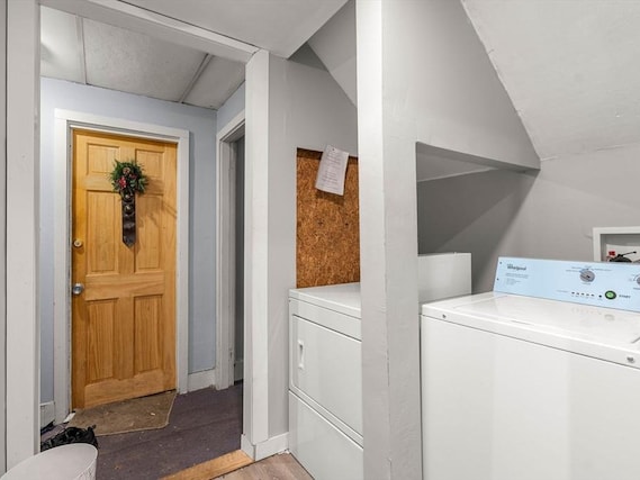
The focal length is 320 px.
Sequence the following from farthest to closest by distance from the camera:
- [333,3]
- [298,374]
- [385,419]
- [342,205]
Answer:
[342,205]
[298,374]
[333,3]
[385,419]

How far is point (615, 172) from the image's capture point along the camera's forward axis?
1452mm

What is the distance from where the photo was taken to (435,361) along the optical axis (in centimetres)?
111

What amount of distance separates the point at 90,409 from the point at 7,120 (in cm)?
214

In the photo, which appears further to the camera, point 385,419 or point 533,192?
point 533,192

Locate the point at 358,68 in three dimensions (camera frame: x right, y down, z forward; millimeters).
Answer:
(135, -617, 1142)

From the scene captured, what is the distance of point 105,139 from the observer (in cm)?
243

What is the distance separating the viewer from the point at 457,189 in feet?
6.74

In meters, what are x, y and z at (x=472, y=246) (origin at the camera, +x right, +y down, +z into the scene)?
(0.94, 0.04, 1.98)

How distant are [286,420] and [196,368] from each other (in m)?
1.24

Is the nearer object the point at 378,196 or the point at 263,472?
the point at 378,196

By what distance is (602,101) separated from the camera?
1.32m

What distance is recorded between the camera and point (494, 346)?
943 millimetres

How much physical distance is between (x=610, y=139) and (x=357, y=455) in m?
1.74

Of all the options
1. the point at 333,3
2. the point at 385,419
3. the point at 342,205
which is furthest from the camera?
the point at 342,205

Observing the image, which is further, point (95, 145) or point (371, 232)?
point (95, 145)

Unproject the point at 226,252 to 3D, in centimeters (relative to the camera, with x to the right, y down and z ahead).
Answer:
(-82, 11, 273)

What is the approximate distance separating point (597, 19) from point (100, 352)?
3367mm

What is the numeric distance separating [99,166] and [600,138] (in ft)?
10.2

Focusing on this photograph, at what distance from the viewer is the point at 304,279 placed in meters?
1.90

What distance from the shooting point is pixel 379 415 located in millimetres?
1096

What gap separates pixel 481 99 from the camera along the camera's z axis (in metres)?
1.39

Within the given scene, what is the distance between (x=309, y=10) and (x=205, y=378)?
9.00 ft
